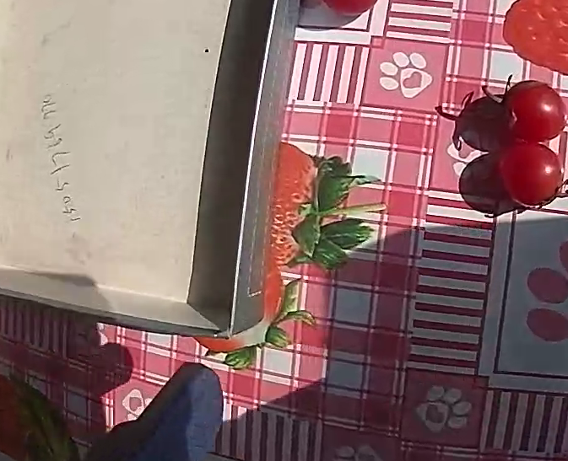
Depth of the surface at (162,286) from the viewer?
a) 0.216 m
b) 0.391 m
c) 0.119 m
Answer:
a
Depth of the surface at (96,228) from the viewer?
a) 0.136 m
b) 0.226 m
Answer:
b
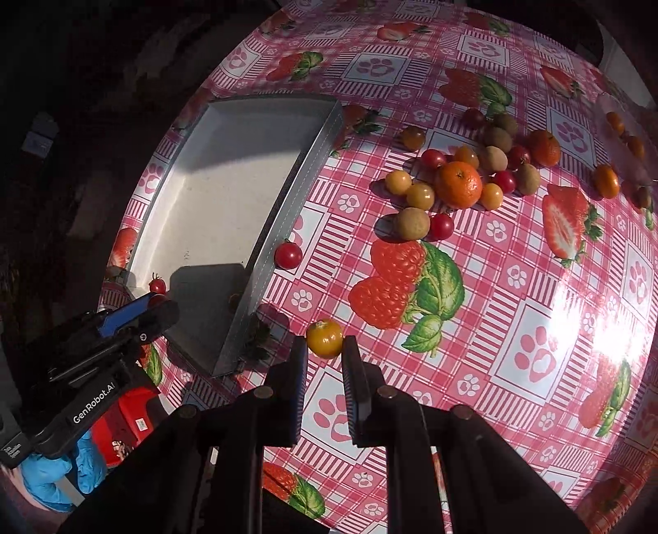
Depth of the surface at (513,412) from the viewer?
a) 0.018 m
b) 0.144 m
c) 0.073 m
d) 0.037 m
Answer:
b
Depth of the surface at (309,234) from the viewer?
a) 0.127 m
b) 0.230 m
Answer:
b
